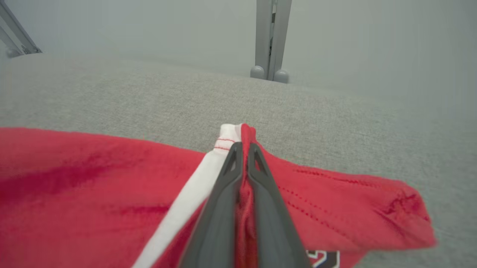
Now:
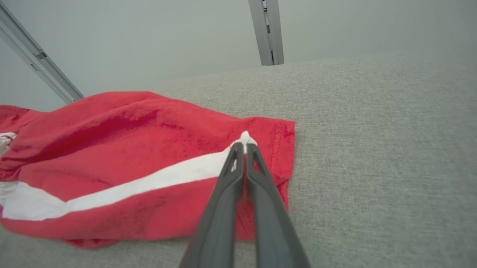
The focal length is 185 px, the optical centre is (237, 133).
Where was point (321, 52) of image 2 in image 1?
[324, 69]
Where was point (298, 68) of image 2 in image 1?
[302, 103]
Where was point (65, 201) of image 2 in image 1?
out of view
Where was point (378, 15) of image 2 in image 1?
[398, 46]
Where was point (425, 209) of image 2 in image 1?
out of view
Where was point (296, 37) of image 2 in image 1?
[301, 43]
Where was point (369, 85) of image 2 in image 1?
[403, 178]
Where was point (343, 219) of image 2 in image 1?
out of view
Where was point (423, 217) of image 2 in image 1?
out of view
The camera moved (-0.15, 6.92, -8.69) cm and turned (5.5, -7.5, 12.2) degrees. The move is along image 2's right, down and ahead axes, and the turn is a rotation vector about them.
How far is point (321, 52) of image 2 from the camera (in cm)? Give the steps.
Same point in image 1: (324, 69)
Lens distortion: small
Corrected for the turn = (324, 69) rotated by (-5.5, 7.5, -12.2) degrees = (337, 65)
Disparity in x = 337 − 321 = 16 px
Pixels from centre = 337 − 237 = 100 px
Depth = (focal length × move right − pixels from centre × move ahead) / disparity = (185 × (-0.15) − 100 × (-8.69)) / 16 = (-27.75 − (-869)) / 16 = 841.25 / 16 = 52.6 cm
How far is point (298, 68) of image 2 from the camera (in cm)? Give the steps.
Same point in image 1: (302, 103)
Lens distortion: small
Corrected for the turn = (302, 103) rotated by (-5.5, 7.5, -12.2) degrees = (323, 104)
Disparity in y = 104 − 68 = 36 px
Pixels from centre = 104 − 133 = -29 px
Depth = (focal length × move down − pixels from centre × move ahead) / disparity = (185 × 6.92 − (-29) × (-8.69)) / 36 = (1280.2 − 252.01) / 36 = 1028.19 / 36 = 28.6 cm
